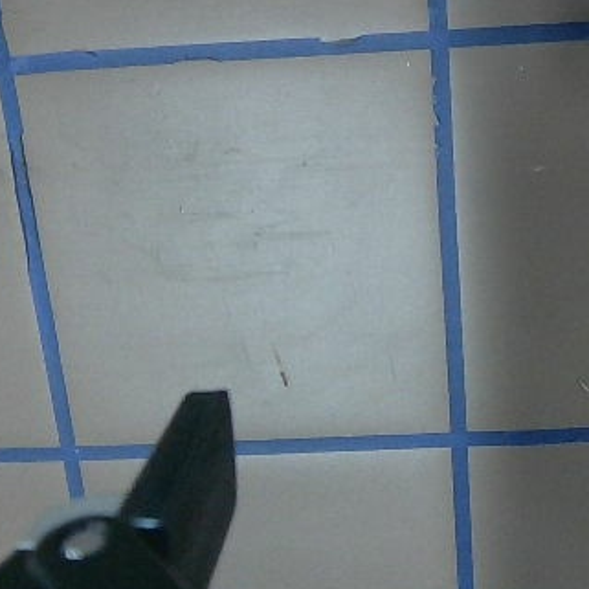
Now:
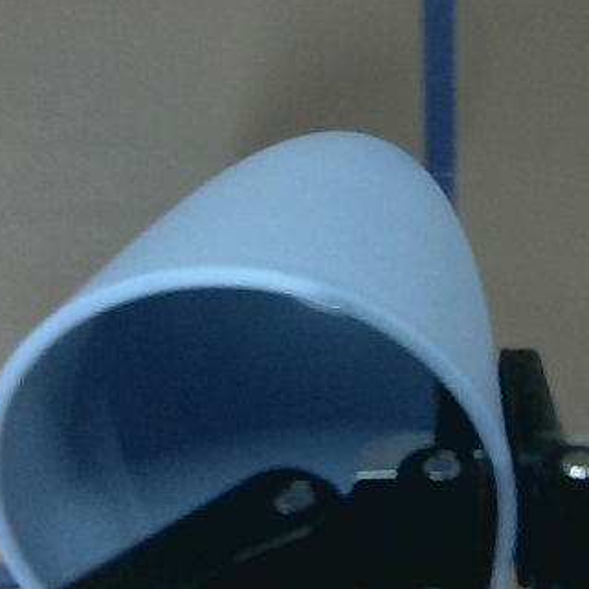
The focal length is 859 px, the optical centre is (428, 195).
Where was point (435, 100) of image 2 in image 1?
out of view
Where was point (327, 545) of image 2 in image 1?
on the gripper
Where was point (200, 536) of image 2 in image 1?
on the gripper
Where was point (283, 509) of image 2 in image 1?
on the gripper
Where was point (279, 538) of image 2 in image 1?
on the gripper
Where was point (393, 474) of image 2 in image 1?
on the gripper
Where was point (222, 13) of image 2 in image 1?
out of view
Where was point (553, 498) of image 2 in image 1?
on the gripper
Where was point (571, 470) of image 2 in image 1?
on the gripper
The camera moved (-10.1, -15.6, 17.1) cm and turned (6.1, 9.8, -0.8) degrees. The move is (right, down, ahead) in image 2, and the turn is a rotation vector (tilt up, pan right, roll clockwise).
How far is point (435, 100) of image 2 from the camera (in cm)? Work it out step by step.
Same point in image 1: out of view, so can't triangulate
Depth ≈ 26.5 cm
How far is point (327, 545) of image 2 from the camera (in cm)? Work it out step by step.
Same point in image 1: it moves with the camera, so can't triangulate
Depth ≈ 10.4 cm
